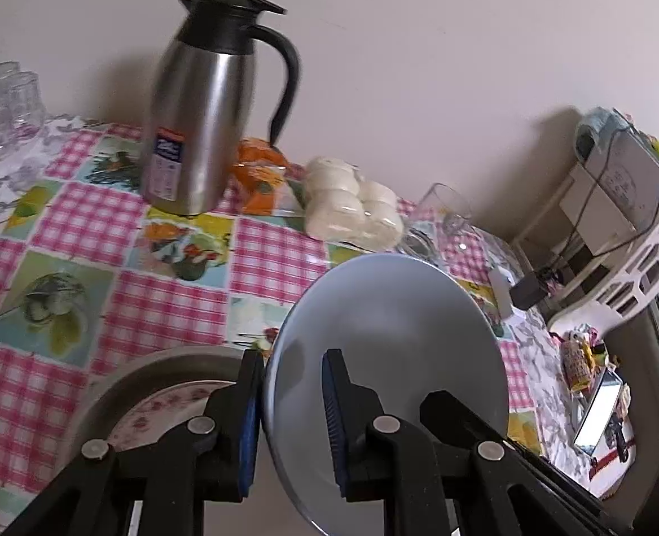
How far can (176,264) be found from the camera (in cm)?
35.6

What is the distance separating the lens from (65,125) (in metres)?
0.408

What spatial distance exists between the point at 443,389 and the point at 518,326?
53.0 cm

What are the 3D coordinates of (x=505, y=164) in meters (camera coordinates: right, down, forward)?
(0.386, -0.221, 0.657)

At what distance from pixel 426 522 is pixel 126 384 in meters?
0.223

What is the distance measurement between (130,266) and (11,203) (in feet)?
0.664

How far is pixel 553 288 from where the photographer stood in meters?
0.788

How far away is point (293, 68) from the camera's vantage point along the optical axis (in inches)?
12.05

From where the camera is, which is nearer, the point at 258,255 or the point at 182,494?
the point at 182,494

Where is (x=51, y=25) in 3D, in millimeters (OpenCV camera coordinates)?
(-429, -398, 312)

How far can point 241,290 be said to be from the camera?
1.218 ft

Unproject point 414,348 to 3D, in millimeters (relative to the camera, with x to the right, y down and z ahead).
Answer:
(40, 37, 155)

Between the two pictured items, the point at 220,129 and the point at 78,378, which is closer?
the point at 78,378

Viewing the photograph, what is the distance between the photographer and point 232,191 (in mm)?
471

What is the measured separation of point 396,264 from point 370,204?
34.5cm

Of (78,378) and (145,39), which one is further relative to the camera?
(145,39)

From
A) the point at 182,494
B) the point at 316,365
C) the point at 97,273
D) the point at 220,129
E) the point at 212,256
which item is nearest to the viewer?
the point at 182,494

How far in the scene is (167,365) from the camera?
225 millimetres

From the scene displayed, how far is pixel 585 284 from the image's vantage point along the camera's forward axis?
62.1cm

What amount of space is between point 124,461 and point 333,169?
0.462 m

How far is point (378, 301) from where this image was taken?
0.148 m

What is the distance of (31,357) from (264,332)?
23.9 centimetres

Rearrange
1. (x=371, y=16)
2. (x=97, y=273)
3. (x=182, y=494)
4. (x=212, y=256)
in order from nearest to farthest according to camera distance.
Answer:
(x=182, y=494)
(x=97, y=273)
(x=212, y=256)
(x=371, y=16)
